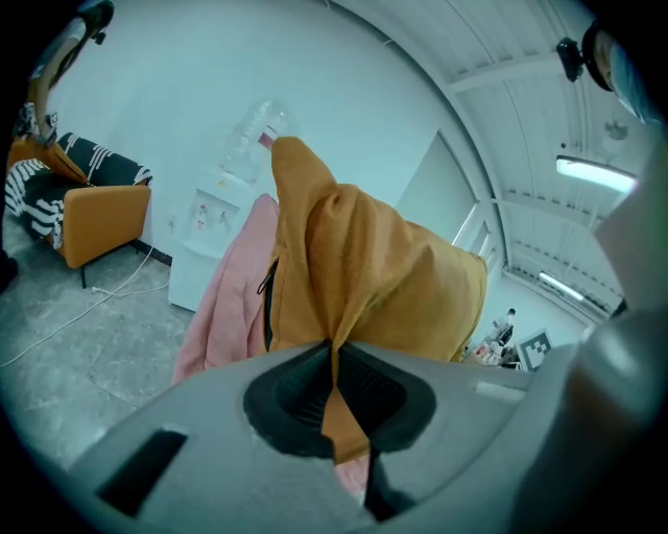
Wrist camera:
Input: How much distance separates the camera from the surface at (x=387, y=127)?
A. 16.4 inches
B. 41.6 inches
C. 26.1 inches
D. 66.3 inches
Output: B
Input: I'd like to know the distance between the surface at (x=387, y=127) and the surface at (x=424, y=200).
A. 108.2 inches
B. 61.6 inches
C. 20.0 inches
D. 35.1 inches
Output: D
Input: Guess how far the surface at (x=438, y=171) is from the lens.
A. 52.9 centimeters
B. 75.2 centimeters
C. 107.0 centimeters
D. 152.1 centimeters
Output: D
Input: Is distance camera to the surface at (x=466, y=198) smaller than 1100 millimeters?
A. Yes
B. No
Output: B
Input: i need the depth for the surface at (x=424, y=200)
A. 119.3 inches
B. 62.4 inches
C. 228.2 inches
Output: B
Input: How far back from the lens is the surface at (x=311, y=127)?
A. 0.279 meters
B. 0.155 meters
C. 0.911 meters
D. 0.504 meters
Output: C
